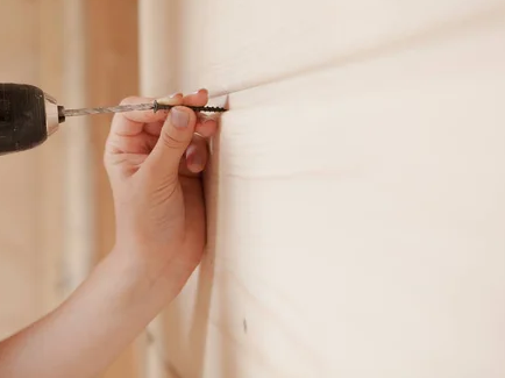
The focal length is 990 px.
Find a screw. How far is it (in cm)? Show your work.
Position in the image: (193, 108)
Opposite edges: (153, 106), (225, 111)
Apparent size = √((225 - 153)² + (111 - 106)²) = 72 px
True size ≈ 4.5 cm
Depth = focal length · true size / apparent size = 990 · 4.5 / 72 = 61.9 cm
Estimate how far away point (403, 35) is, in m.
0.39
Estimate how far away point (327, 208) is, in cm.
44.0
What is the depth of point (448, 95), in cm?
37.1
